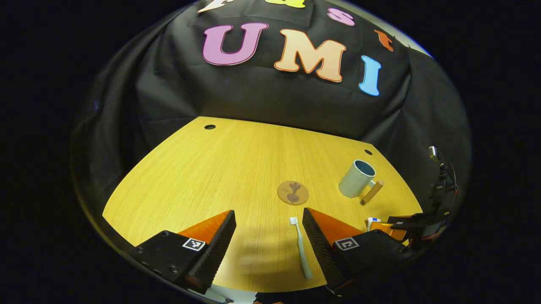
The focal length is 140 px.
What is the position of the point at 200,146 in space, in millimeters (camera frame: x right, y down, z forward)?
(-243, -37, 426)

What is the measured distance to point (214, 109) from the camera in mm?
611

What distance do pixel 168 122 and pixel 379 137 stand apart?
4.149 ft

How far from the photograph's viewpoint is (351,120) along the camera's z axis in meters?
0.64

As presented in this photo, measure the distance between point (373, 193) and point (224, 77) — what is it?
74.1 centimetres

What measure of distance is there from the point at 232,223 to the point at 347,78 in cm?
78.1

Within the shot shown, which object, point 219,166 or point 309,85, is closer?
point 219,166

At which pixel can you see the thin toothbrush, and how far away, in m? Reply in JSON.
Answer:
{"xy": [301, 247], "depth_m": 0.196}

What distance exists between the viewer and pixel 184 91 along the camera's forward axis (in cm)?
50.6

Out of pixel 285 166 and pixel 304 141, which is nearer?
pixel 285 166

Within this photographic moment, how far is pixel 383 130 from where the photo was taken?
0.64 m

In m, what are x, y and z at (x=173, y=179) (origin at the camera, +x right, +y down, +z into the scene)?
(-0.252, 0.071, 0.282)

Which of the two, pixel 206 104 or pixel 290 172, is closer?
pixel 290 172

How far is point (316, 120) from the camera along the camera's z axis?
65.8 centimetres

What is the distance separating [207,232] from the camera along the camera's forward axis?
3.42 inches

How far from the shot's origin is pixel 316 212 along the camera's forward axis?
0.13m

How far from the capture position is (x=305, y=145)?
548 mm

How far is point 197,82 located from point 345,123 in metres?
0.82
